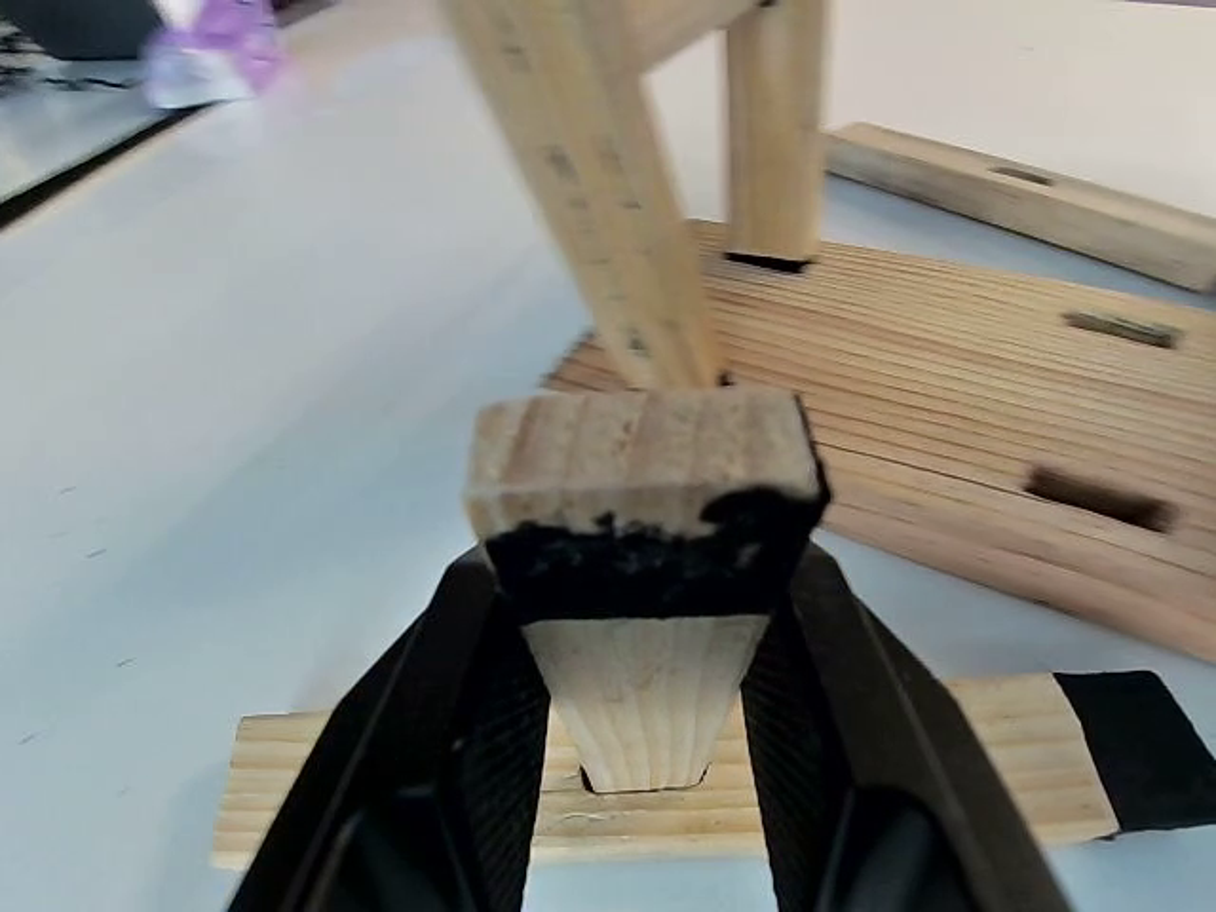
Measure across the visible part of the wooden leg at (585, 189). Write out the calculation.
Actual size ≈ 3.2 cm
Edges: (541, 210), (660, 155)
Size in the image = √((660 - 541)² + (210 - 155)²) = 131 px
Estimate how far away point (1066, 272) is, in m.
0.26
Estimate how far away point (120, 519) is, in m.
0.22
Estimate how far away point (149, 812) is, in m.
0.15
